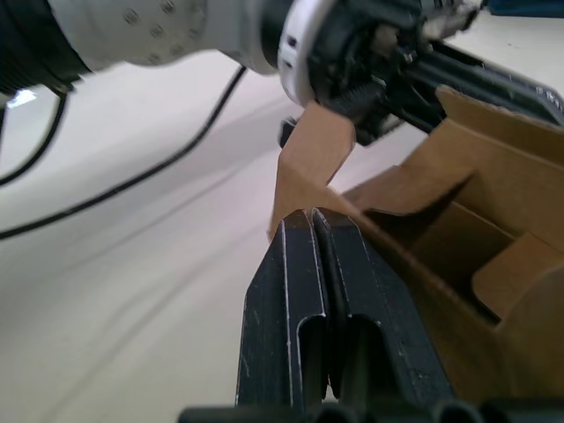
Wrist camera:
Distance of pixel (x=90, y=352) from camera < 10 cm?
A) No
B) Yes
A)
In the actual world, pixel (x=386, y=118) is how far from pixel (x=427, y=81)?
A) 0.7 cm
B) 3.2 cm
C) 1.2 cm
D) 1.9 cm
B)
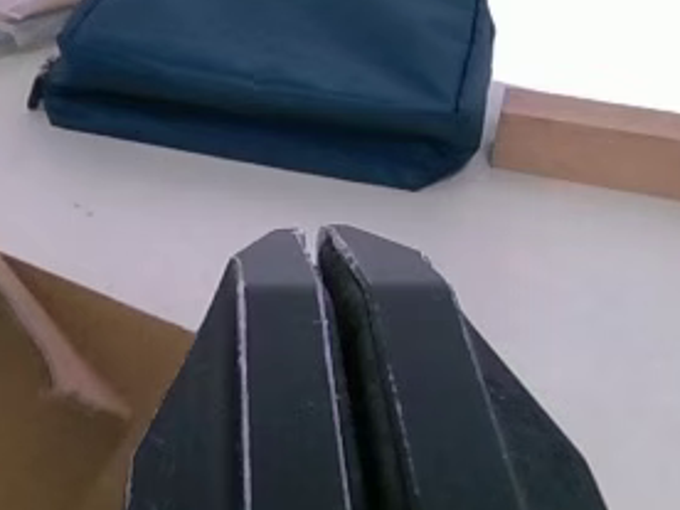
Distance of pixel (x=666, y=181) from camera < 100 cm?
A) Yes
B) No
A)
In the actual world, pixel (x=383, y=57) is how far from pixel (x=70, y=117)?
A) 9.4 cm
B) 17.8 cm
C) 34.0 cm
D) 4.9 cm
B)
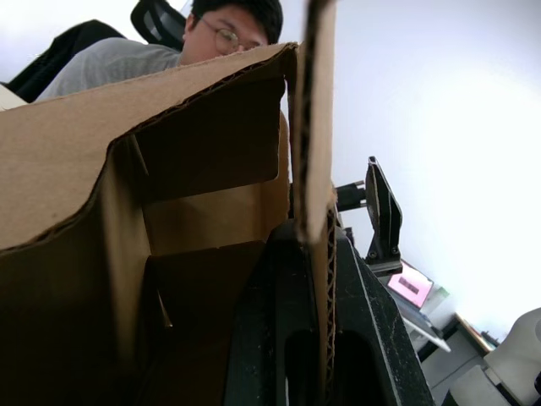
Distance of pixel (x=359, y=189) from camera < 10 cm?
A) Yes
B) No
B)
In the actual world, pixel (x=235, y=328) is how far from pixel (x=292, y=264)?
1.8 cm
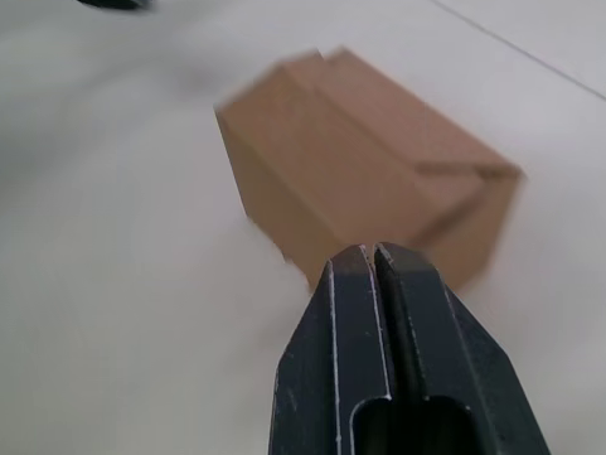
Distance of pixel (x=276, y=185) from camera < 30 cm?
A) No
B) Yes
B)
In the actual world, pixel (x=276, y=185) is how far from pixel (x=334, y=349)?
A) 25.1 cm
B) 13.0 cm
B)
